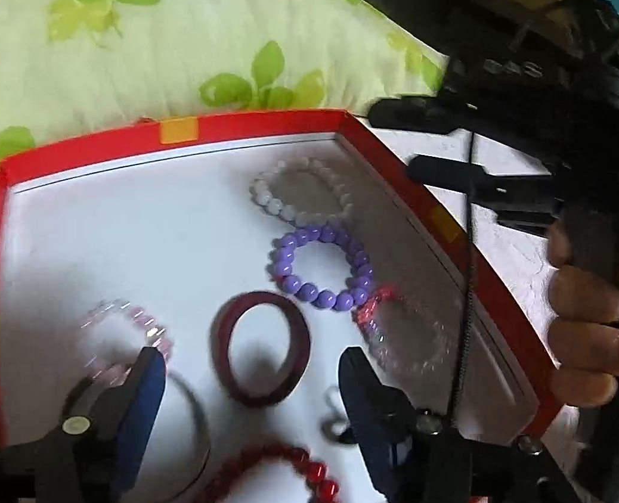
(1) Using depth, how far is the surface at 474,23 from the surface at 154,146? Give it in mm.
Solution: 971
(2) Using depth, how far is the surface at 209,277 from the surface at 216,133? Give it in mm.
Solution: 119
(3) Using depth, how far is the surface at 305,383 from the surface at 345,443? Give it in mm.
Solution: 33
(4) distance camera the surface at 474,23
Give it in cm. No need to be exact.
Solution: 78
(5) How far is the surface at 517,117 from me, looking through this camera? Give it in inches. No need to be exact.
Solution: 5
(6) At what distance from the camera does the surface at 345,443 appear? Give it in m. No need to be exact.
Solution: 0.14
